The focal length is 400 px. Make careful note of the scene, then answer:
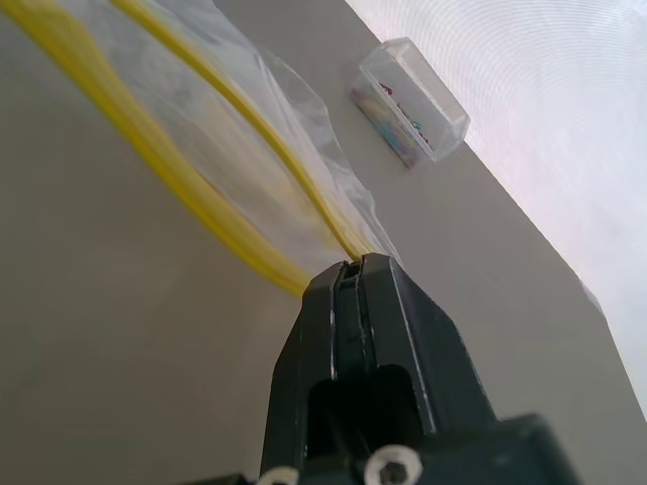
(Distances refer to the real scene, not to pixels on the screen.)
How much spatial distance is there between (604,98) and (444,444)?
2.250 feet

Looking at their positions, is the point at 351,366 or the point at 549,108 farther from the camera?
the point at 549,108

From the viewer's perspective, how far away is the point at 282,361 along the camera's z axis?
7.2cm

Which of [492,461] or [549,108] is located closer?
[492,461]

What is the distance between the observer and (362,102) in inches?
13.79

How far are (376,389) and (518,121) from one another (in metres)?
0.64

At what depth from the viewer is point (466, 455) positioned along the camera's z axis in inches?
1.82

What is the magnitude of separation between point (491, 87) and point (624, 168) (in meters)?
0.24

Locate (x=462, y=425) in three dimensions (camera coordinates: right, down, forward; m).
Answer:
(0.020, 0.025, 0.054)

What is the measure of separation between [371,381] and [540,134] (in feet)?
2.13

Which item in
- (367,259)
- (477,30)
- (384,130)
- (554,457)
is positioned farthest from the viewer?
(477,30)

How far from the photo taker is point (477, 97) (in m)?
0.58

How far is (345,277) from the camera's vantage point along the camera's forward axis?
0.273 feet

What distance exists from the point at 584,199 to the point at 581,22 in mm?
256

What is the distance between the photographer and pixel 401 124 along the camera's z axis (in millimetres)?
336

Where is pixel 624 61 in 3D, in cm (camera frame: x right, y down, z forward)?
(41.6, -24.6, 53.8)

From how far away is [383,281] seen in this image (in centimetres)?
7.3

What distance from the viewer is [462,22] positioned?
1.790 ft

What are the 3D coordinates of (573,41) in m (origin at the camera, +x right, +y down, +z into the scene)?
(0.346, -0.271, 0.536)

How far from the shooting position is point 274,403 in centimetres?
6.4

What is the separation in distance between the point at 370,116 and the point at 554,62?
0.37 metres

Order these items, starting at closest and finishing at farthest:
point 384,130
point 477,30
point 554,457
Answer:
point 554,457 < point 384,130 < point 477,30

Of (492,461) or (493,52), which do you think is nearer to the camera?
(492,461)
